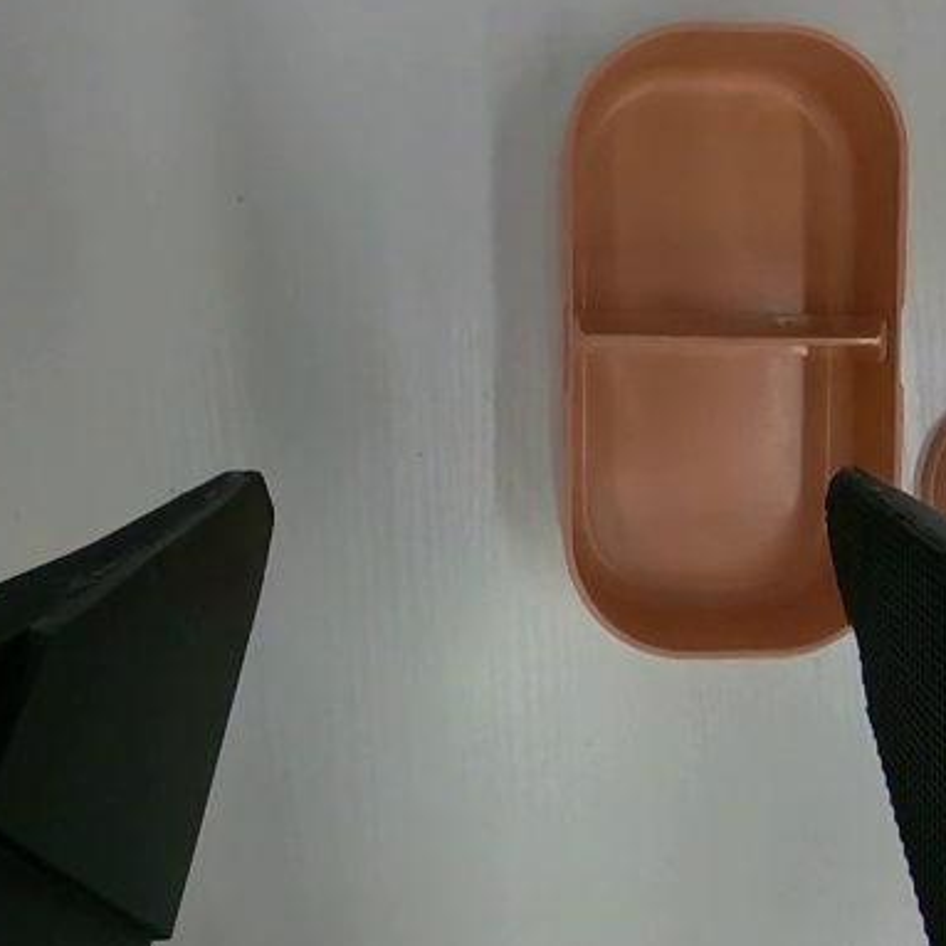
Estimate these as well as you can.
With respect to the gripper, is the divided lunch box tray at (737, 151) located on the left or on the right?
Right
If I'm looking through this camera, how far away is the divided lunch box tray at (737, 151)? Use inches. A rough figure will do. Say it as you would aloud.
Thirteen inches
